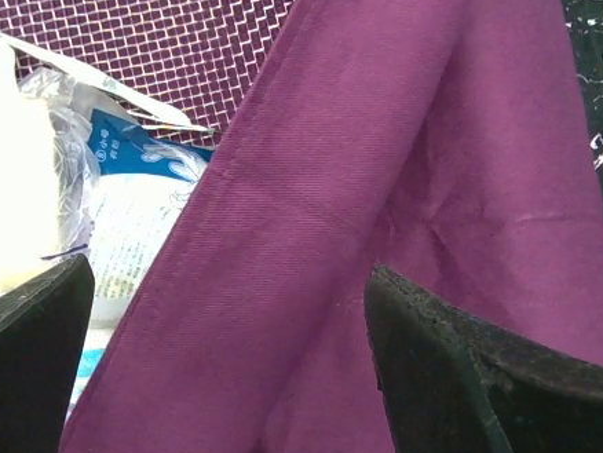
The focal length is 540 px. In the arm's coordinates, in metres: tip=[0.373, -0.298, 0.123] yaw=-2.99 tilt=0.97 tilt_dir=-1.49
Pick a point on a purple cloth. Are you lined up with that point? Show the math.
Purple cloth: at (432, 51)
Where the gripper would land, going straight down: (224, 278)
Error right in the picture: about 0.063 m
Error up in the picture: about 0.069 m
Picture right, in the arm's axes = (cos(yaw), sin(yaw)) = (cos(-2.99), sin(-2.99)) = (-0.989, -0.151)
Picture up, in the arm's axes = (-sin(yaw), cos(yaw)) = (0.151, -0.989)
Move = error right * picture right + error up * picture up = 0.063 * (-0.989, -0.151) + 0.069 * (0.151, -0.989) = (-0.052, -0.078) m
Goal = tip + move = (0.373, -0.298) + (-0.052, -0.078) = (0.321, -0.376) m
Length of the move = sqrt((-0.052)^2 + (-0.078)^2) = 0.094 m
Lined up (within 0.02 m)? 0.094 >= 0.02, so no
